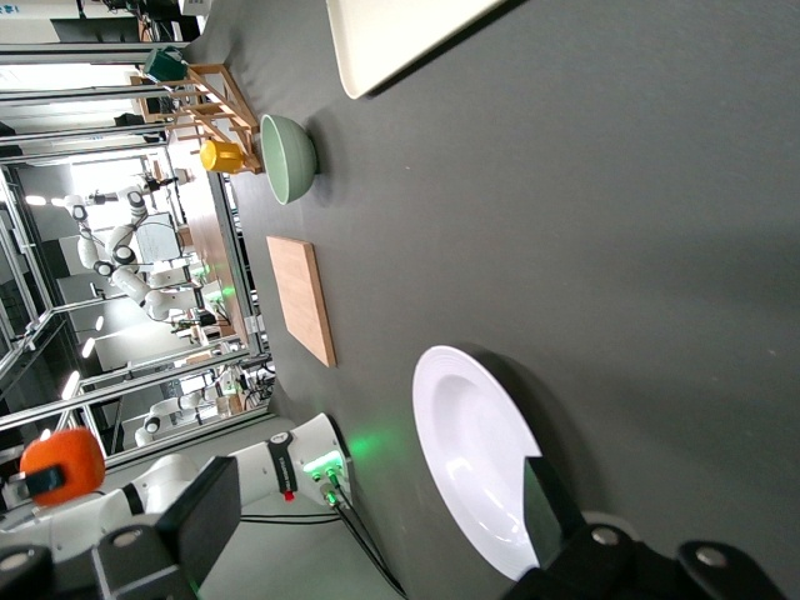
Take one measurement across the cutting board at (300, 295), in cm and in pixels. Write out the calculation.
Physical span ≈ 25.1 cm
Endpoints: (288, 238), (314, 356)
Apparent span = sqrt((314 - 288)^2 + (356 - 238)^2) = 121 px
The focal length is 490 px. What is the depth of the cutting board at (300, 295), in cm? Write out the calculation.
Distance from the camera = focal length * physical span / apparent span = 490 * 25.1 / 121 = 101.6 cm
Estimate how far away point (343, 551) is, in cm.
100.6
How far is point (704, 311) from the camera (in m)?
0.250
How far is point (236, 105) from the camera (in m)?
1.071
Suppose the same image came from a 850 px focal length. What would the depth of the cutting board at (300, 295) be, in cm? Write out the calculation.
Distance from the camera = focal length * physical span / apparent span = 850 * 25.1 / 121 = 176.3 cm
